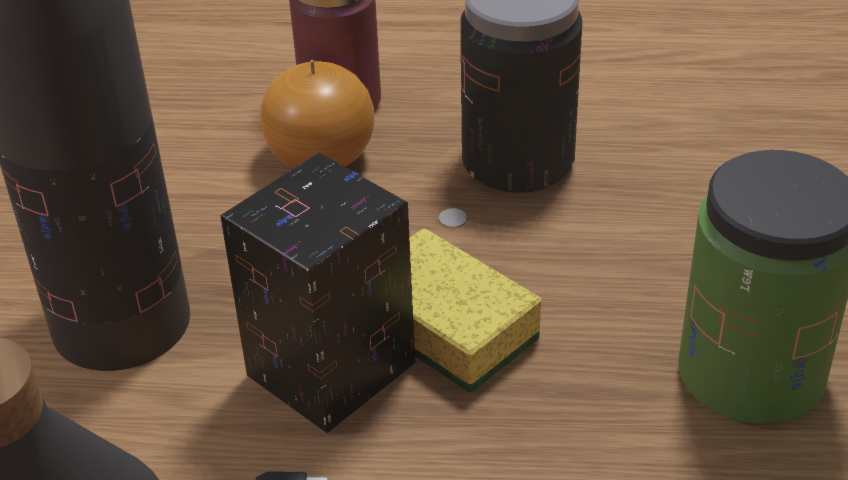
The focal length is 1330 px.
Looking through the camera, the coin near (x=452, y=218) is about 91.2 centimetres away.
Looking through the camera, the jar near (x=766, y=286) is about 69.2 centimetres away.
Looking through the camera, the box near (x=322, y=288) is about 70.2 centimetres away.
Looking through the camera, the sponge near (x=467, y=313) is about 79.2 centimetres away.
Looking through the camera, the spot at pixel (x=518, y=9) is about 85.5 centimetres away.
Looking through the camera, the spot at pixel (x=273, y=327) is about 74.7 centimetres away.
